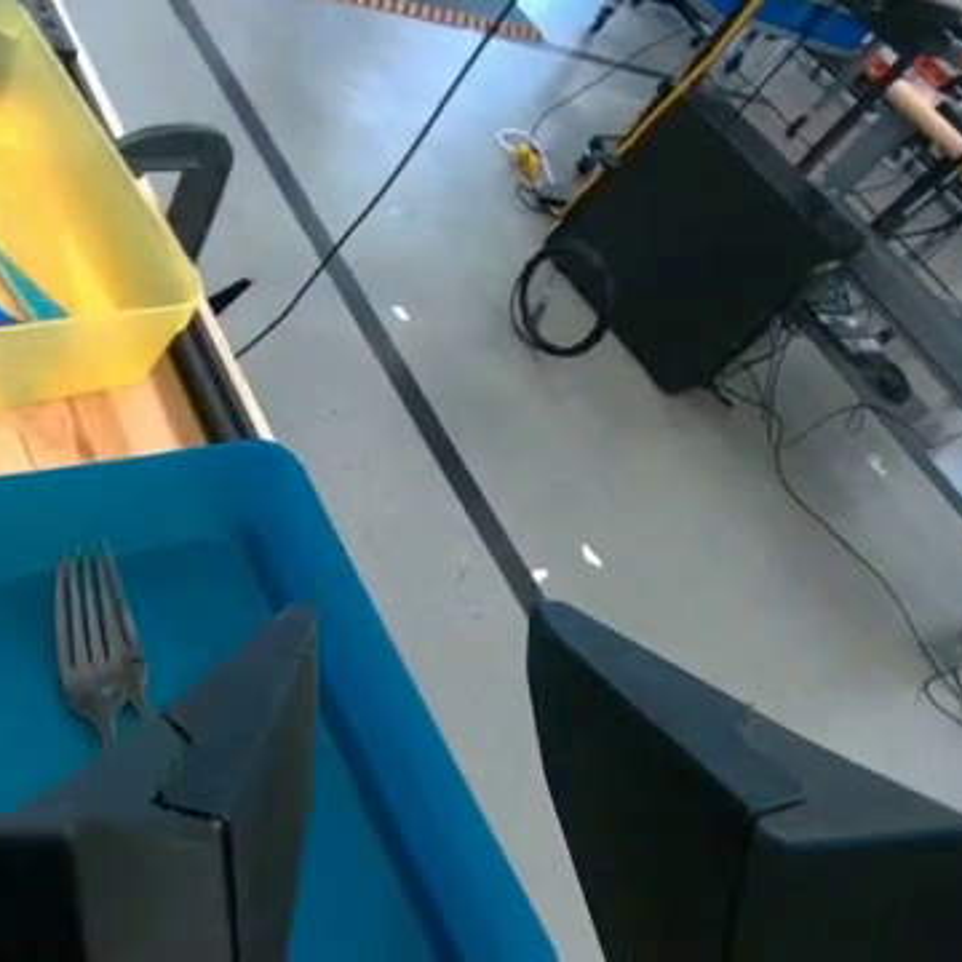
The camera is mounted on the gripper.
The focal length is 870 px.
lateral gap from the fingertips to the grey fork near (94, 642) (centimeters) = left by 12.0
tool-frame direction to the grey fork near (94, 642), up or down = down
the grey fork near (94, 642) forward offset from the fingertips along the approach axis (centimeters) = 22.2
